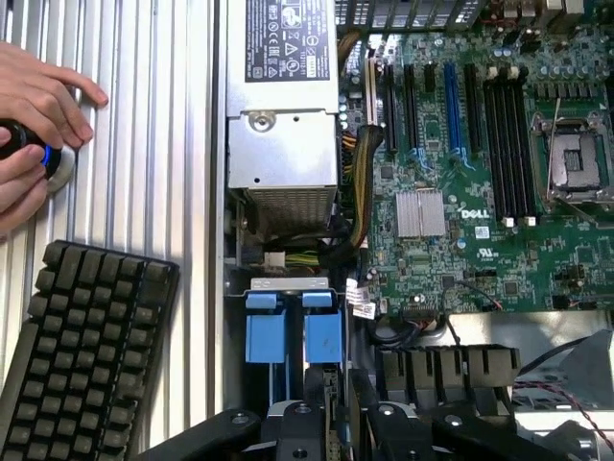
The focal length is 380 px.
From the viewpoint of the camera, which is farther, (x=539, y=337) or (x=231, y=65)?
(x=539, y=337)

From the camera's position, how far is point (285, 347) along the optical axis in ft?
0.703

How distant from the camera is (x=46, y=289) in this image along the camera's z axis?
1.113 ft

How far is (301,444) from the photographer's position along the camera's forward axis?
0.083 meters

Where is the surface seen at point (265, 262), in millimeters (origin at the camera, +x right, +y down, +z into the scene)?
(-29, 19, 266)

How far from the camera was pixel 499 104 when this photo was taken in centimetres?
36.6

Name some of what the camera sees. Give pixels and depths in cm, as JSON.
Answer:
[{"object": "blue carrier", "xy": [322, 338], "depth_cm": 20.9}, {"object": "keyboard", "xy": [85, 356], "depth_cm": 32.9}]

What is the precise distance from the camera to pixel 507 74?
1.184 ft

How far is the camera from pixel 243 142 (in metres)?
0.217

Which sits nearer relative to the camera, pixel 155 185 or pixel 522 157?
pixel 522 157

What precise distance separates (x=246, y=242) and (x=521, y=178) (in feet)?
0.902

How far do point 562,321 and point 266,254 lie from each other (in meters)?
0.293

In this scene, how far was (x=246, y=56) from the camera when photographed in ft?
0.732

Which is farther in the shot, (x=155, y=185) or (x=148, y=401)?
(x=155, y=185)

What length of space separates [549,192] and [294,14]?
28.5cm

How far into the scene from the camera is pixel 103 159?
15.47 inches

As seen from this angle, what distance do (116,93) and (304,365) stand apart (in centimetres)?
35.8

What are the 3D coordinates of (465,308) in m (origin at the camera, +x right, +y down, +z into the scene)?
(0.146, 0.067, 0.344)
